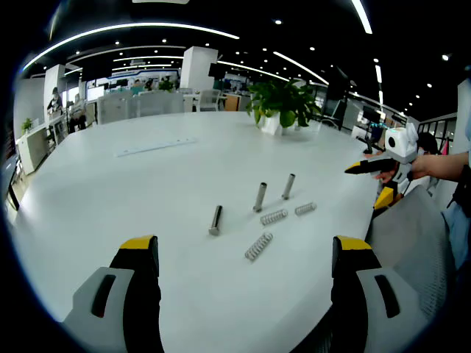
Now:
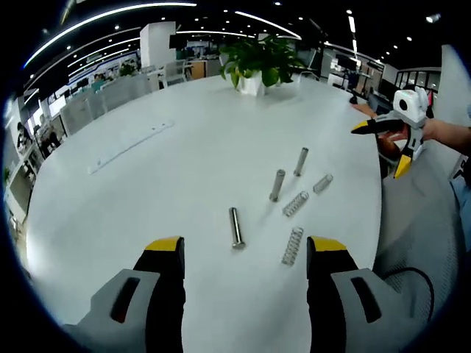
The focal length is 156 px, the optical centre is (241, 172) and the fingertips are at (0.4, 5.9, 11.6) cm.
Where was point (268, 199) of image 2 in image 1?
[251, 209]
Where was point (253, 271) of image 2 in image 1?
[218, 254]
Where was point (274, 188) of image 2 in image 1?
[257, 199]
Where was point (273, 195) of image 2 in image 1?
[256, 207]
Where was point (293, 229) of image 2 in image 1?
[264, 234]
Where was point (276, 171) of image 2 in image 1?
[260, 183]
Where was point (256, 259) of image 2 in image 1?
[225, 247]
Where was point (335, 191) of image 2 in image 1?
[315, 218]
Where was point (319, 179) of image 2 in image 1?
[303, 204]
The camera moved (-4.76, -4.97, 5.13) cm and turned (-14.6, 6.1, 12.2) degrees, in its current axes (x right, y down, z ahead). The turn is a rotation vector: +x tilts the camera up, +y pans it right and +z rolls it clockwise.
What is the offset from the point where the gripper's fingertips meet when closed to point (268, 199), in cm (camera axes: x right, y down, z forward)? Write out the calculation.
Same point in image 1: (251, 209)
Lens distortion: small
Without the rotation = (251, 209) rotated by (14.6, -6.1, -12.2) degrees = (238, 168)
Shift in y = 168 - 199 = -31 px
Pixels from centre = 168 - 172 = -4 px
Depth = (focal length * move down - pixels from centre * move ahead) / shift = (156 * (-4.97) - (-4) * 5.13) / (-31) = (-775.32 - (-20.52)) / (-31) = -754.8 / (-31) = 24.3 cm
Right of the camera ≈ 4.2 cm
Down from the camera ≈ 4.4 cm
From the fingertips = (right, down, depth) - fingertips = (4.2, 4.4, 24.3) - (0.4, 5.9, 11.6) = (3.8, -1.5, 12.7) cm
Between the fingers? no
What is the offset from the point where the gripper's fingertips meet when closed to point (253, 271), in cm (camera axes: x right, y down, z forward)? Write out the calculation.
Same point in image 1: (218, 254)
Lens distortion: too large to triangulate
Depth by eye ≈ 16.1 cm
Right of the camera ≈ 1.4 cm
Down from the camera ≈ 12.0 cm
From the fingertips = (right, down, depth) - fingertips = (1.4, 12.0, 16.1) - (0.4, 5.9, 11.6) = (1.0, 6.1, 4.5) cm
Between the fingers? no
